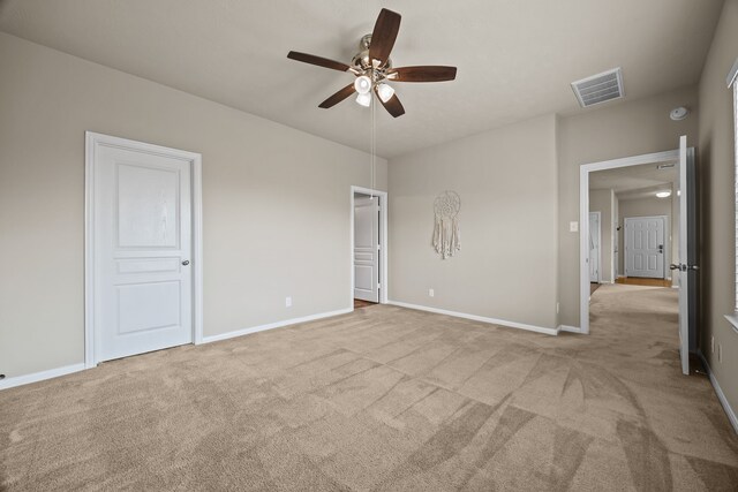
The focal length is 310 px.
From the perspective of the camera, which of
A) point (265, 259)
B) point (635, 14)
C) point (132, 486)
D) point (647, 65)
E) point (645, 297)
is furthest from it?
point (645, 297)

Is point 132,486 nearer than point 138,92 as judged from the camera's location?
Yes

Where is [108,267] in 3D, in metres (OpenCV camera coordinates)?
(-2.46, 0.21, 2.92)

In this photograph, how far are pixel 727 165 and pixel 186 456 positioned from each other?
375 cm

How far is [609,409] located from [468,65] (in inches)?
115

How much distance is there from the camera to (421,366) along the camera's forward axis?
2785 mm

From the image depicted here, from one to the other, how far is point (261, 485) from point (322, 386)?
3.29 feet

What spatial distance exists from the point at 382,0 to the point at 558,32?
4.64 ft

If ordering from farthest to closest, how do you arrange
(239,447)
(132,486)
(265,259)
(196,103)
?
(265,259) → (196,103) → (239,447) → (132,486)

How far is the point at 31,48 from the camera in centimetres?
251

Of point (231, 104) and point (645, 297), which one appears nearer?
point (231, 104)

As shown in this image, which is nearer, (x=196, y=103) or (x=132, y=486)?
(x=132, y=486)

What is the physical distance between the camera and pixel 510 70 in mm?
2877

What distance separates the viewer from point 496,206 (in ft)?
14.2

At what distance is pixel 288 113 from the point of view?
3834mm

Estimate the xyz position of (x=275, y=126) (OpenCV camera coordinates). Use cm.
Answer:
(-126, -160, 412)

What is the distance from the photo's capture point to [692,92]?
3152mm

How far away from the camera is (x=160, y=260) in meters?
3.26

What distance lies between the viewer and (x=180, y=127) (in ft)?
10.9

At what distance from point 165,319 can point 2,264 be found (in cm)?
129

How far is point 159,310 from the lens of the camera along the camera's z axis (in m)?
3.25

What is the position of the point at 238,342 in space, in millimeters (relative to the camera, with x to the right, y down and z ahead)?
(-1487, 1101, 3504)

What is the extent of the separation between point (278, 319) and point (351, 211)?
6.79 feet
